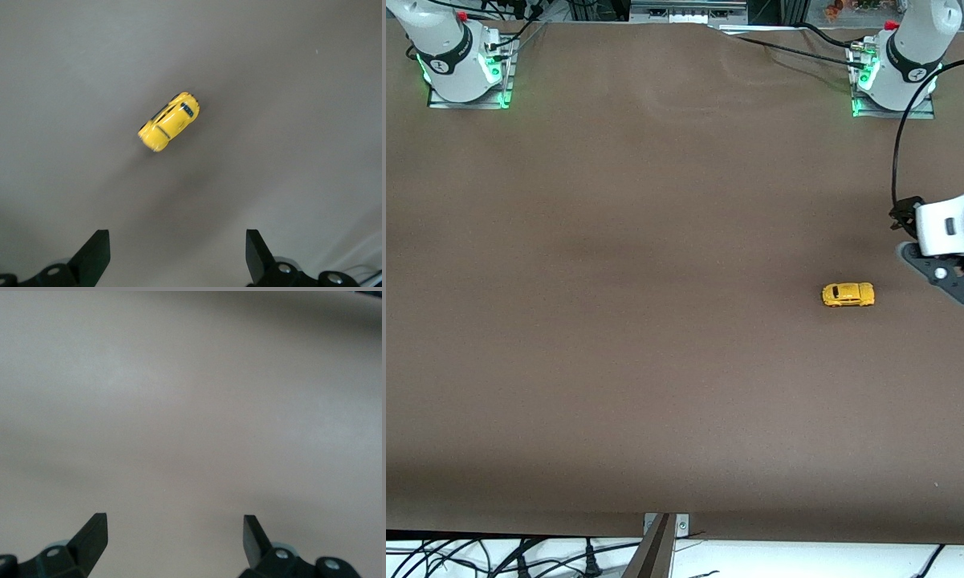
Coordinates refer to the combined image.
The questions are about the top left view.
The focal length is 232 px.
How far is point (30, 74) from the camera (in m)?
0.324
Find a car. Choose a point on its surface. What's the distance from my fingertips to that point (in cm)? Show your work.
Where the fingertips would meet: at (178, 233), depth ≈ 16.4 cm
Car: at (169, 121), depth ≈ 34.5 cm
Forward = object depth - fingertip depth = 34.5 - 16.4 = 18.1 cm
Right of the fingertips ≈ -2.4 cm
Down from the fingertips ≈ -9.9 cm
Total distance = sqrt(forward^2 + right^2 + down^2) = sqrt(18.1^2 + (-2.4)^2 + (-9.9)^2) = 20.8 cm
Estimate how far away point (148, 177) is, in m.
0.407
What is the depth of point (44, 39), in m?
0.314
